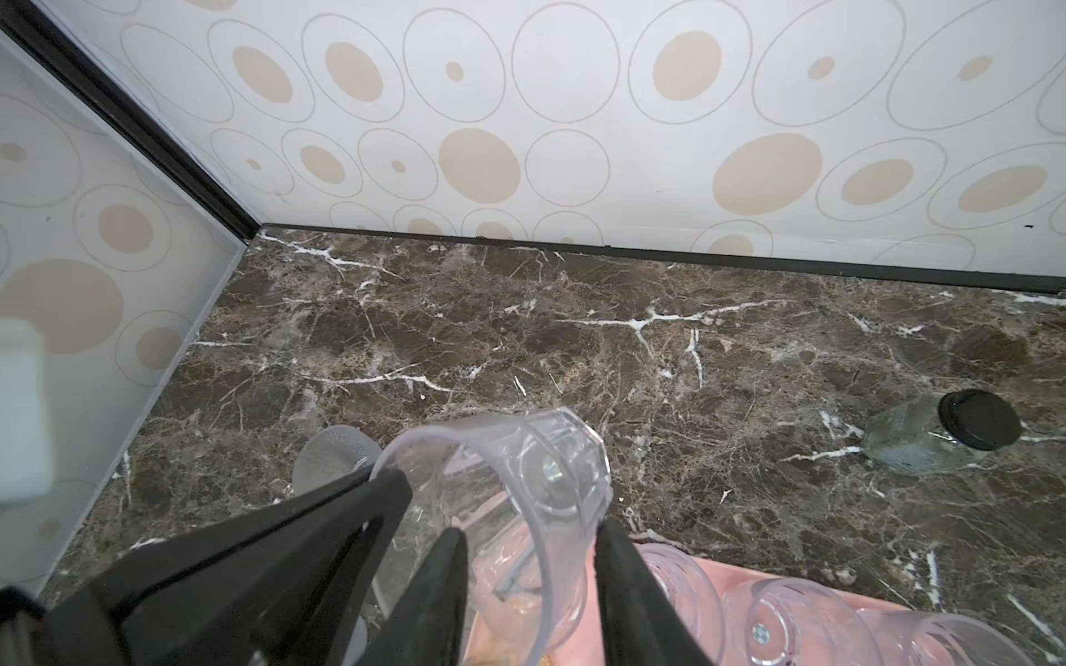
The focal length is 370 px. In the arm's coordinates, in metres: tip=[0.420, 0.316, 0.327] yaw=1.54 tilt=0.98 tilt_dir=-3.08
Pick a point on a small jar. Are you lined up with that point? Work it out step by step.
Small jar: at (938, 433)
Where the gripper would land if lowered vertically: (573, 550)
Offset right in the picture: about 0.299 m
Offset up in the picture: about 0.072 m
Picture right, in the arm's axes = (cos(yaw), sin(yaw)) = (cos(1.54), sin(1.54)) = (0.031, 1.000)
Picture up, in the arm's axes = (-sin(yaw), cos(yaw)) = (-1.000, 0.031)
Move = offset right * picture right + offset up * picture up = 0.299 * (0.031, 1.000) + 0.072 * (-1.000, 0.031) = (-0.063, 0.301) m
Goal = tip + move = (0.420, 0.316) + (-0.063, 0.301) = (0.357, 0.617) m
Length of the move = sqrt((-0.063)^2 + 0.301^2) = 0.308 m
Lined up (within 0.02 m)? 0.308 >= 0.02, so no
